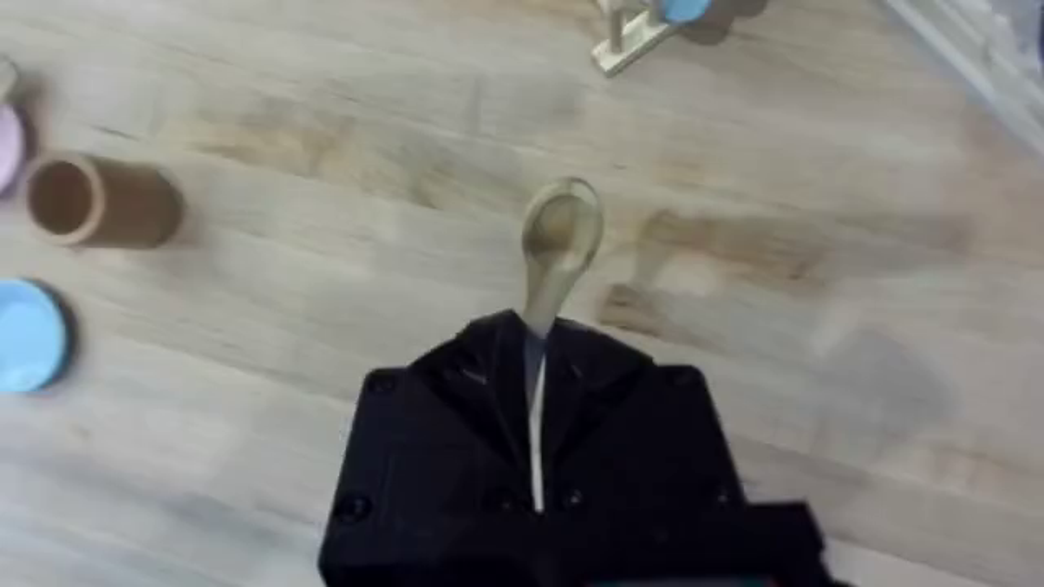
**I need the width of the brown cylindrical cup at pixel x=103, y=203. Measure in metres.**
about 0.053 m

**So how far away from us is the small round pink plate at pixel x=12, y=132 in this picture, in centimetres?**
about 40.7 cm

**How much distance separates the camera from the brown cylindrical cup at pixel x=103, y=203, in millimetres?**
about 349 mm

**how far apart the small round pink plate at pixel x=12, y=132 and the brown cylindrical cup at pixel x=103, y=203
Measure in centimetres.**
about 13.1 cm

